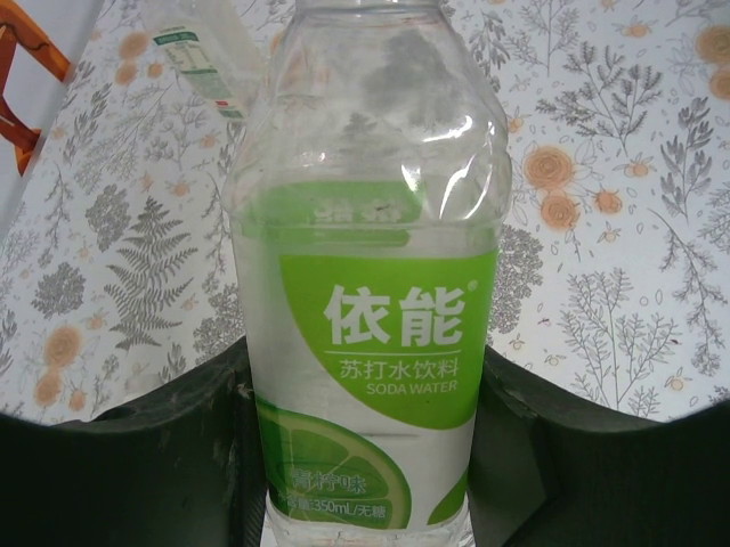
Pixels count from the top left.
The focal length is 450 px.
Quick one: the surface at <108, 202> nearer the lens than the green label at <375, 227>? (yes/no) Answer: No.
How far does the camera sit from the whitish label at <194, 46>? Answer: About 36.4 cm.
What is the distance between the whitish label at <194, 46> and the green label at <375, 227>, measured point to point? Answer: About 36.5 cm.
